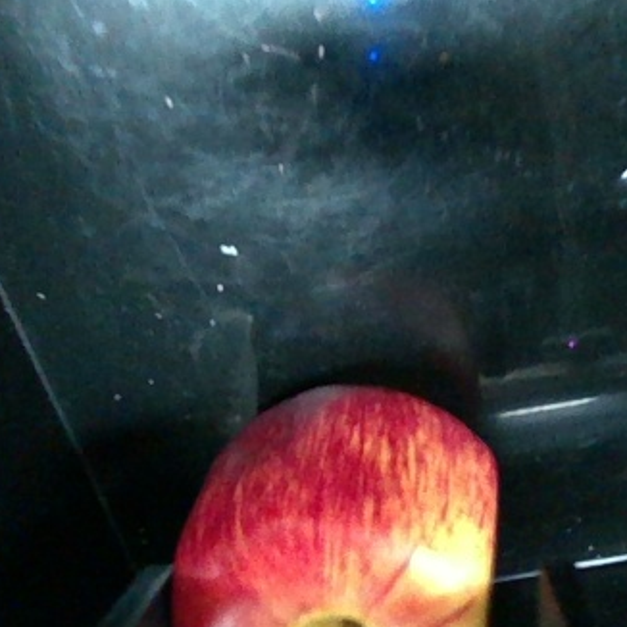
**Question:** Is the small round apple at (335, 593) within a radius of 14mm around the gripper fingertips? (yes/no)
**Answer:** no

